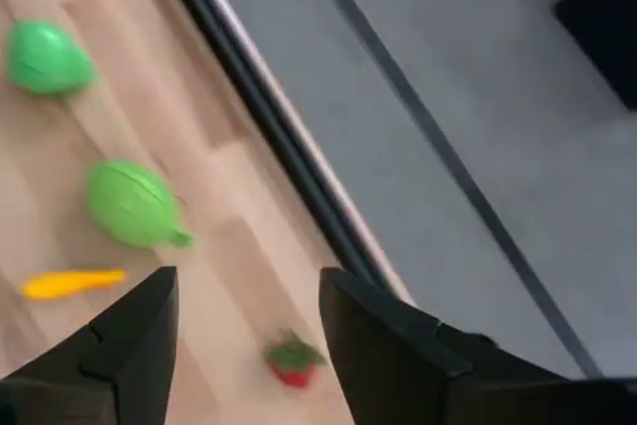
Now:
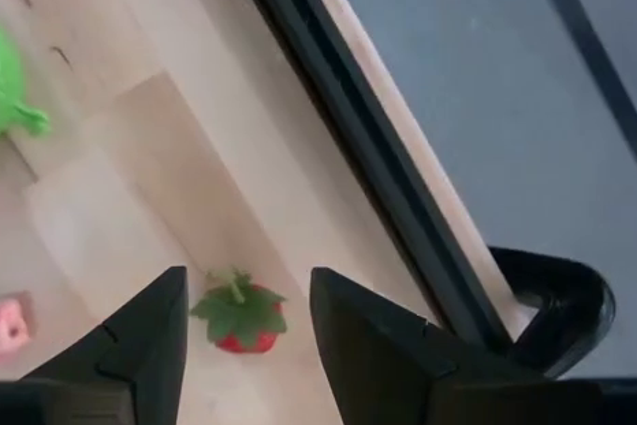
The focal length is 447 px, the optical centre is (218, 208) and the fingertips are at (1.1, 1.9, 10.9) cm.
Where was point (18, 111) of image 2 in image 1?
[174, 231]
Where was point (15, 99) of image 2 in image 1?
[173, 223]
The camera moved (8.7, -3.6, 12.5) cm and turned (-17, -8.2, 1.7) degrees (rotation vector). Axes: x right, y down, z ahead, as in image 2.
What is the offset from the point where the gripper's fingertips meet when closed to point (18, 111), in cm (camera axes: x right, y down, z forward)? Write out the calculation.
Same point in image 1: (174, 231)
Lens distortion: small
Corrected for the turn = (174, 231) rotated by (17, 8.2, -1.7) degrees = (237, 96)
Parallax in x = 237 - 18 = 219 px
Pixels from centre = 237 - 218 = 19 px
Depth = (focal length * move right - pixels from centre * move ahead) / parallax = (447 * 8.7 - 19 * 12.5) / 219 = (3888.9 - 237.5) / 219 = 3651.4 / 219 = 16.7 cm
Right of the camera = (x - centre x) * depth / focal length = (18 - 218) * 16.7 / 447 = -7.5 cm
Down from the camera = (y - centre y) * depth / focal length = (111 - 208) * 16.7 / 447 = -3.6 cm
Offset = (right, down, depth) - fingertips = (-7.5, -3.6, 16.7) - (1.1, 1.9, 10.9) = (-8.6, -5.5, 5.8) cm
Would the fingertips close on that exact spot? no
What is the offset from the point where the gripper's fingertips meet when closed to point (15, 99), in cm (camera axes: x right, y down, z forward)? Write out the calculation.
Same point in image 1: (173, 223)
Lens distortion: small
Corrected for the turn = (173, 223) rotated by (17, 8.2, -1.7) degrees = (236, 88)
Parallax in x = 236 - 15 = 221 px
Pixels from centre = 236 - 218 = 18 px
Depth = (focal length * move right - pixels from centre * move ahead) / parallax = (447 * 8.7 - 18 * 12.5) / 221 = (3888.9 - 225) / 221 = 3663.9 / 221 = 16.6 cm
Right of the camera = (x - centre x) * depth / focal length = (15 - 218) * 16.6 / 447 = -7.5 cm
Down from the camera = (y - centre y) * depth / focal length = (99 - 208) * 16.6 / 447 = -4.0 cm
Offset = (right, down, depth) - fingertips = (-7.5, -4.0, 16.6) - (1.1, 1.9, 10.9) = (-8.6, -5.9, 5.7) cm
Would the fingertips close on that exact spot? no
